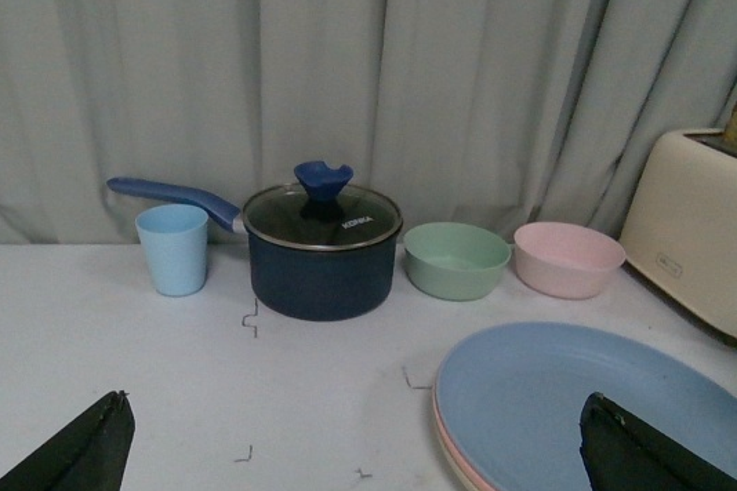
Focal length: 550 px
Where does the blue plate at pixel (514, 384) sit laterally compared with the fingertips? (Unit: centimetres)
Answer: Right: 17.8 centimetres.
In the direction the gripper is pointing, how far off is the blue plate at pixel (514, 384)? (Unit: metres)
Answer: 0.283 metres.
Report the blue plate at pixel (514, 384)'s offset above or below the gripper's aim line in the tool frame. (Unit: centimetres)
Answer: Down: 24.0 centimetres.
